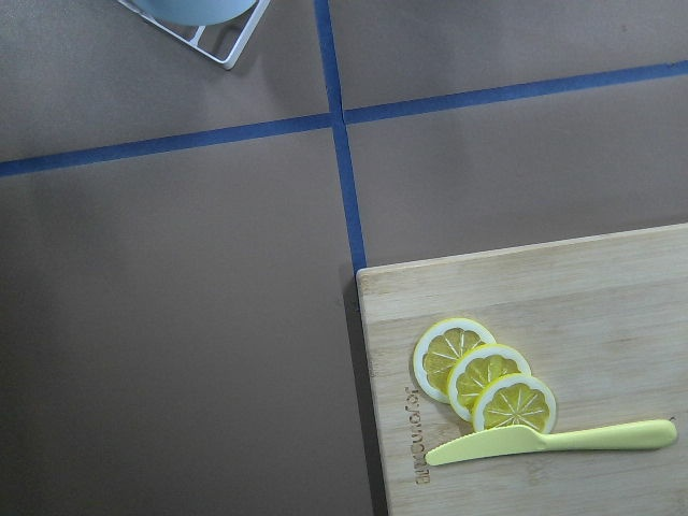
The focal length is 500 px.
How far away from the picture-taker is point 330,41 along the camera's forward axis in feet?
1.148

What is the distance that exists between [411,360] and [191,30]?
27.3 cm

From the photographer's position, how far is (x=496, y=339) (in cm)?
34.5

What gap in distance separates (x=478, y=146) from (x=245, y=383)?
23.9cm

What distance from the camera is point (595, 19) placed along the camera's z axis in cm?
35.1

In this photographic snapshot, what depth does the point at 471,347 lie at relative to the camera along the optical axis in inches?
13.45

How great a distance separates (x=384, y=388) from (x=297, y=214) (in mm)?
137

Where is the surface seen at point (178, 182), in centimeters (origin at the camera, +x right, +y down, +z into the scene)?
(-11.7, -5.5, 35.4)

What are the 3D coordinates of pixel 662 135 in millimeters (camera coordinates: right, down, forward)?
(228, -89, 356)

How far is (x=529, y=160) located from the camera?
356 millimetres

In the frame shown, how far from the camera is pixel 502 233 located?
1.174ft

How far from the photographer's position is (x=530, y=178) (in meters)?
0.357

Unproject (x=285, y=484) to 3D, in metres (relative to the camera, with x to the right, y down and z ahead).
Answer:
(-0.043, 0.164, 0.365)

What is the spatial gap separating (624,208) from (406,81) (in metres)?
0.180

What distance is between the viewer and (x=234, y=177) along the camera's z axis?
35.4 centimetres

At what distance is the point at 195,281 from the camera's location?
0.358m

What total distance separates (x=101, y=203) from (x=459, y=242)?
0.841 ft

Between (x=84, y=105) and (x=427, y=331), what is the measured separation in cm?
28.7
